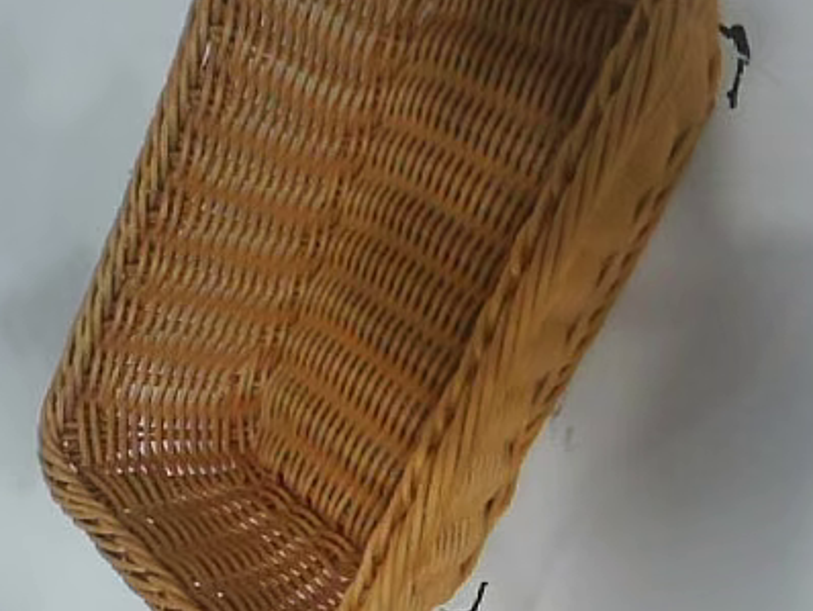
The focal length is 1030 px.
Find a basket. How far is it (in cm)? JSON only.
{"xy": [411, 164], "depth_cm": 40.5}
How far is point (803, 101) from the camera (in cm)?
31.7
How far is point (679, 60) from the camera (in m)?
0.263
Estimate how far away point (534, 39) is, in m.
0.373
